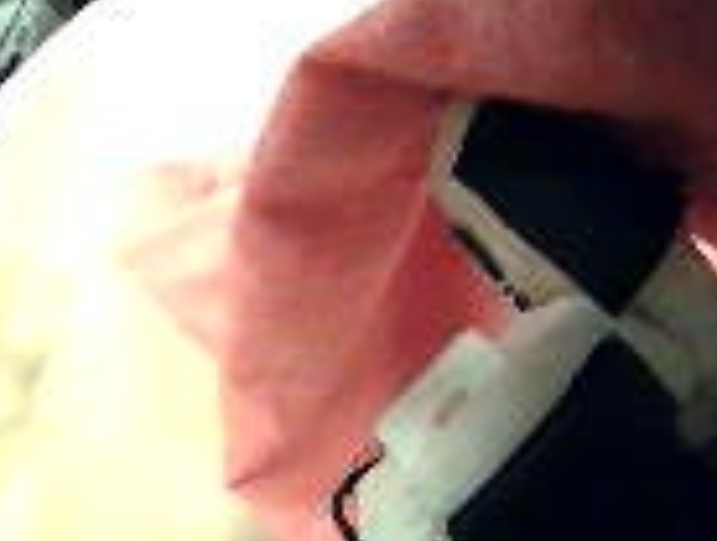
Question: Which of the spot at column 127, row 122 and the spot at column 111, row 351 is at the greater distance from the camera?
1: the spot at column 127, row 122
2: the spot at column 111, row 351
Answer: 1

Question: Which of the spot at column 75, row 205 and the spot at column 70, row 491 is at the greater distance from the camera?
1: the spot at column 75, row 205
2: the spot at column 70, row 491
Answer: 1

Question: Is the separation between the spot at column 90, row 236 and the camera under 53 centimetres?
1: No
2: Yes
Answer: 2

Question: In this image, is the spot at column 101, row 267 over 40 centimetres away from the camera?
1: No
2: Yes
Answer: 1

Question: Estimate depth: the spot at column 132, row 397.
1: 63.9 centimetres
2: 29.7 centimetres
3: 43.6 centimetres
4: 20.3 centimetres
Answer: 4

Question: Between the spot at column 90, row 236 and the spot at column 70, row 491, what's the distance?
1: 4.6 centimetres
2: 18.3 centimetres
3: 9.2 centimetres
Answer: 2

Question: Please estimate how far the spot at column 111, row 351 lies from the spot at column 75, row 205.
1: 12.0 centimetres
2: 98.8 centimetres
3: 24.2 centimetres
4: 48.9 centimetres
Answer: 1

